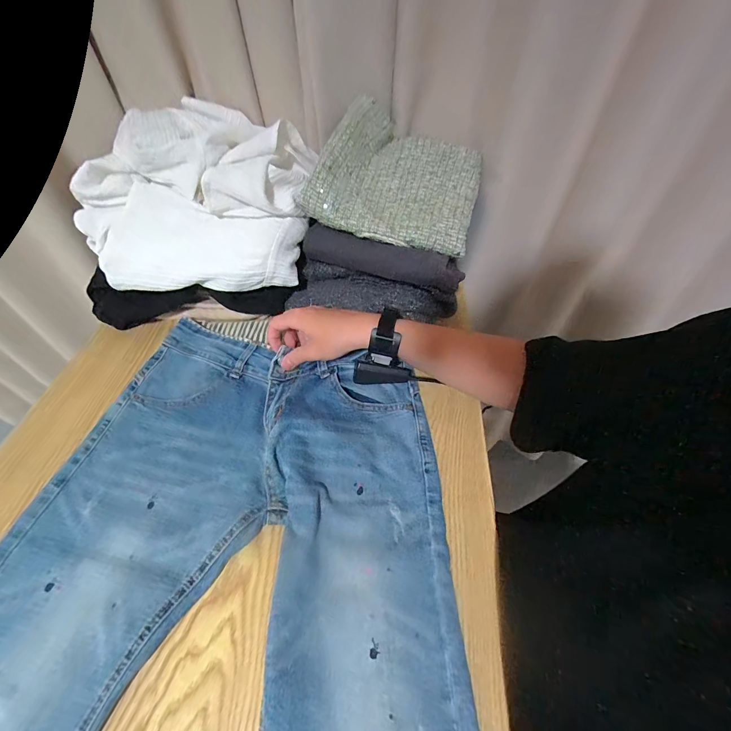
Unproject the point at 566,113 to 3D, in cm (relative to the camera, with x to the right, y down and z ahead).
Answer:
(31.0, -38.9, 52.2)

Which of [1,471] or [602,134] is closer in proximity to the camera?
[1,471]

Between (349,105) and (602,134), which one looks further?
(602,134)

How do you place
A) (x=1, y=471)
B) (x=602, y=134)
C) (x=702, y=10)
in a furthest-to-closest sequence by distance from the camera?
1. (x=602, y=134)
2. (x=1, y=471)
3. (x=702, y=10)

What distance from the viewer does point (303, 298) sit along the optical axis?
514 mm

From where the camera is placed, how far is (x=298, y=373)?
1.482 feet

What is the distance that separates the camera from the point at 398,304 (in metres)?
0.501

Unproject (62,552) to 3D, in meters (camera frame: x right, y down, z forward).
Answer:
(-0.302, 0.186, 0.336)

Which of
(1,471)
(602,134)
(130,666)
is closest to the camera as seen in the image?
(130,666)

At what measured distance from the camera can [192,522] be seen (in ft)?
1.138

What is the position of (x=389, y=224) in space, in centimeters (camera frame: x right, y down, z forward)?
(3.4, -20.0, 47.8)

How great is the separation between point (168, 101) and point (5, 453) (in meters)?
0.510

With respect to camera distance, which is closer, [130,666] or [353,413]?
[130,666]

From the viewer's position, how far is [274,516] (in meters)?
0.356

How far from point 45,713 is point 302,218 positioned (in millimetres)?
569

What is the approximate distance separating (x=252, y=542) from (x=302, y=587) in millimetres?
71

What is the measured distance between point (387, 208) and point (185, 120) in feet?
0.980

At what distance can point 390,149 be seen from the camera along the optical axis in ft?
1.692

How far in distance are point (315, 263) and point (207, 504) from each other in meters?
0.361

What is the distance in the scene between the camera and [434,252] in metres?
0.485

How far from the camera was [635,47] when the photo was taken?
389 mm

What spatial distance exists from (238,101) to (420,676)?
0.713 metres

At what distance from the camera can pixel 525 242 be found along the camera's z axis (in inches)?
22.68
